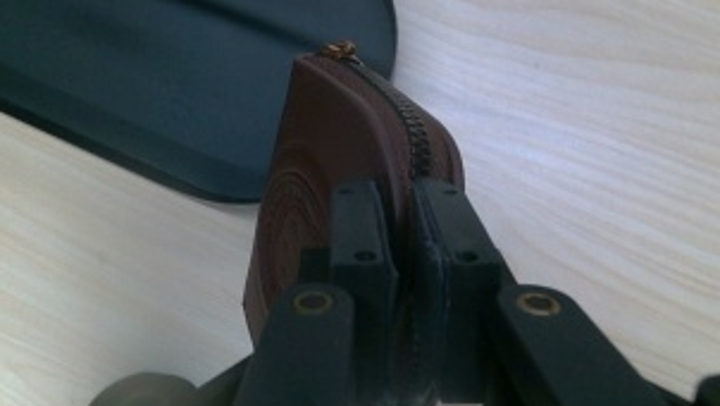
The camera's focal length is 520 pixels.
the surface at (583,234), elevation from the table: 0.0 centimeters
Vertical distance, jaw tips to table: 15.7 centimeters
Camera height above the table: 27.0 centimeters
